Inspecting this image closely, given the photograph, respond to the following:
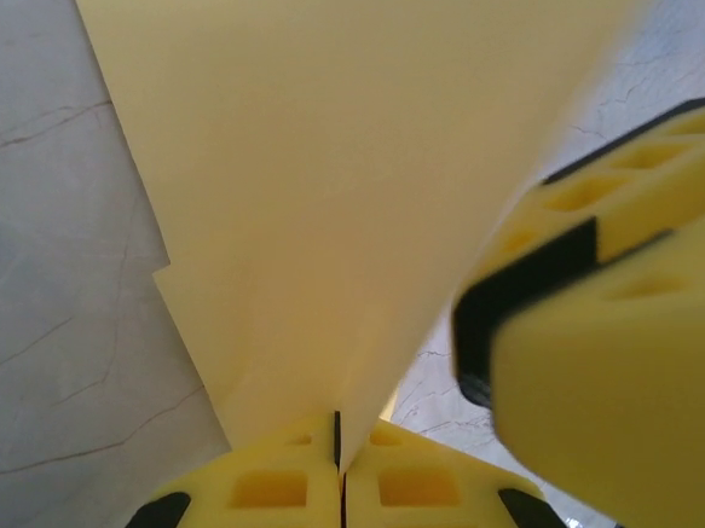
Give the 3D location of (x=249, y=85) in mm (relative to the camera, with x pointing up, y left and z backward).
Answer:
(35, 20, -91)

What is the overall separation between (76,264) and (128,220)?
0.011 meters

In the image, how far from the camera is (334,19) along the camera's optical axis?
103 mm

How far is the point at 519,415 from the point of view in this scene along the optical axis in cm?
4.6

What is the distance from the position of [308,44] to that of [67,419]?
0.276ft

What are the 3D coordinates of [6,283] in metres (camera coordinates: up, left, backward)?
(-0.003, 0.050, -0.066)

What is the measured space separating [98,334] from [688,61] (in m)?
0.350

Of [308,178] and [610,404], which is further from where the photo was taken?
[308,178]

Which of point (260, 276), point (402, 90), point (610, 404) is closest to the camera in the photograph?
point (610, 404)

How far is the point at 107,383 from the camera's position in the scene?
7.8cm

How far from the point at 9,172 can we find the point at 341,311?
0.069 meters

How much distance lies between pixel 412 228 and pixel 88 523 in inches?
3.53

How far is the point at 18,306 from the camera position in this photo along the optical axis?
2.66 inches

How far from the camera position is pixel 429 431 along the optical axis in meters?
0.144

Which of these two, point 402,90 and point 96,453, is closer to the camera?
point 96,453

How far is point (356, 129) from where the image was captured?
10.9 centimetres

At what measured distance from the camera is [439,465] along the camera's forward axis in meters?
0.069

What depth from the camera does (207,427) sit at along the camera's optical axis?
0.300 ft

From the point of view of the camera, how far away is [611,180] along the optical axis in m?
0.071

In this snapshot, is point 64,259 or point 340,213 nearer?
point 64,259

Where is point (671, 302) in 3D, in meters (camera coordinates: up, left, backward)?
(-0.003, -0.025, -0.038)

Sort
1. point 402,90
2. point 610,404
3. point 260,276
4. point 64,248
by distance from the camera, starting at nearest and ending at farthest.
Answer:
point 610,404 → point 64,248 → point 260,276 → point 402,90

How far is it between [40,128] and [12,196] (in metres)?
0.011
